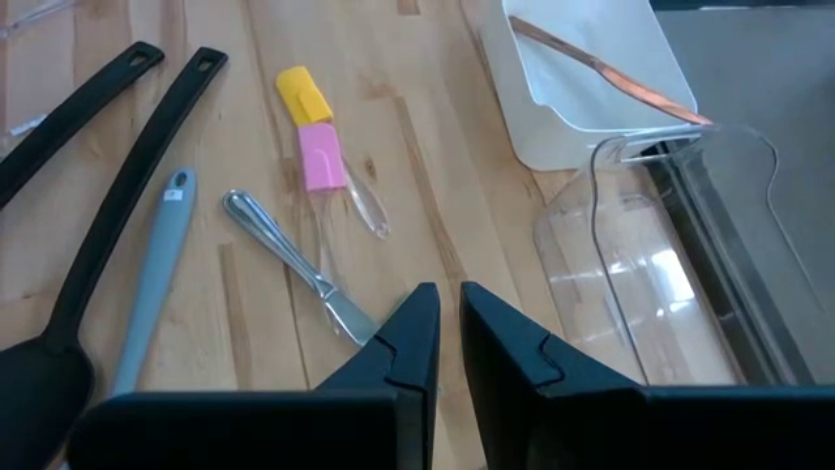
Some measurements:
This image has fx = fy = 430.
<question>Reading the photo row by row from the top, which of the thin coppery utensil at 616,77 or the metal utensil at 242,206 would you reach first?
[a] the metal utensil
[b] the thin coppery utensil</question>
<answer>b</answer>
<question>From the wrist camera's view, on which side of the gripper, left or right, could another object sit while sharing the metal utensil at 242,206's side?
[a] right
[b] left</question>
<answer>b</answer>
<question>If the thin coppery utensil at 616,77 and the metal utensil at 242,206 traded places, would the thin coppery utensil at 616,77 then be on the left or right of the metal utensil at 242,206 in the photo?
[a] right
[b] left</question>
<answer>b</answer>
